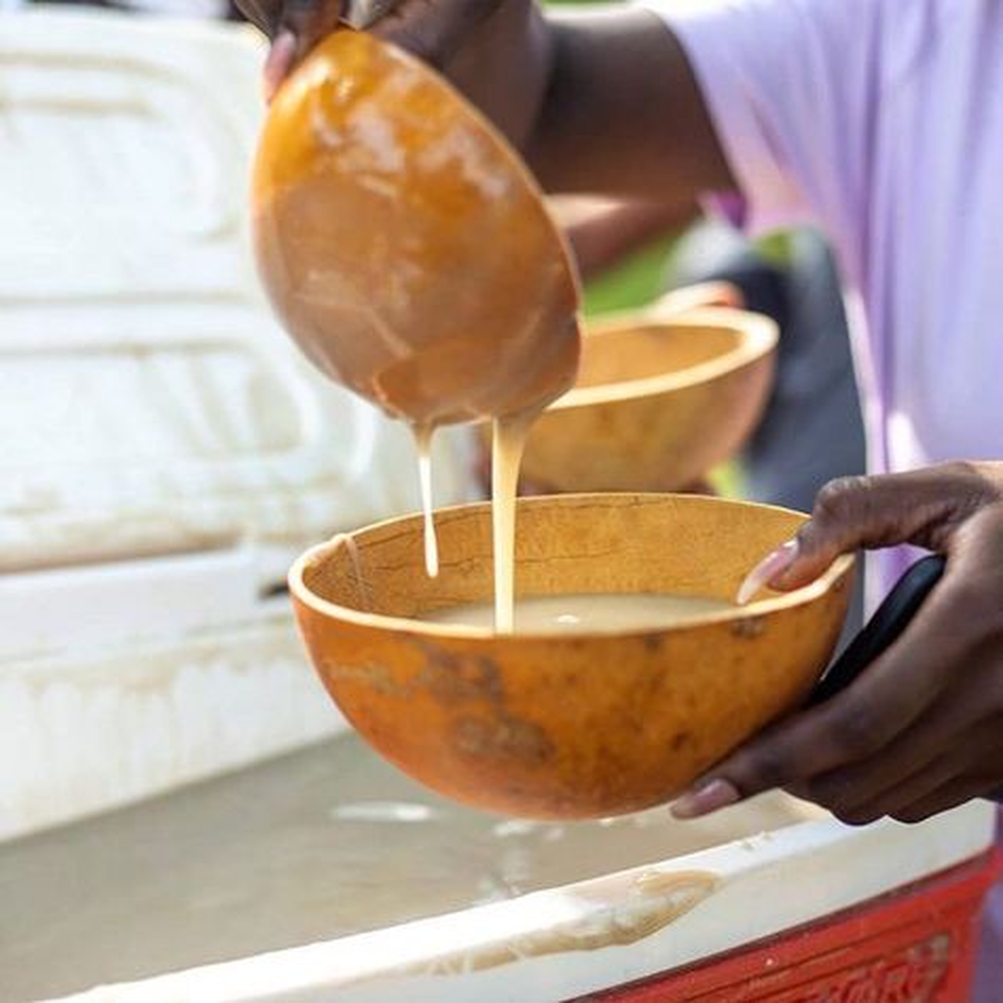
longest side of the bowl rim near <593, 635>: 7.3 inches
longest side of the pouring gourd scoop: 5.2 inches
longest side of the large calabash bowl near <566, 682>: 6.7 inches
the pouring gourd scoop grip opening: 3.6 inches
